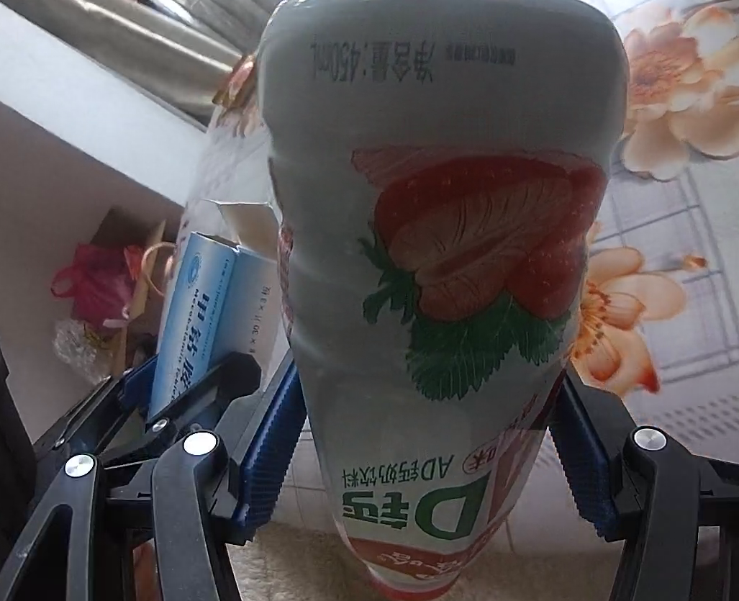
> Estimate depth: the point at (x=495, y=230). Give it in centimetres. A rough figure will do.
~6 cm.
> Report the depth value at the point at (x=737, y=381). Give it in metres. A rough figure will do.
~0.11 m.
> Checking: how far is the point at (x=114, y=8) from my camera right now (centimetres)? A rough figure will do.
~103 cm.
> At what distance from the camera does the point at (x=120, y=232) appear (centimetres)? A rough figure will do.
~119 cm.
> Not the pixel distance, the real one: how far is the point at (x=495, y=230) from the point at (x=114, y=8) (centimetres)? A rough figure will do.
~159 cm.
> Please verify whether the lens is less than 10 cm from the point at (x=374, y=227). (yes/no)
Yes.
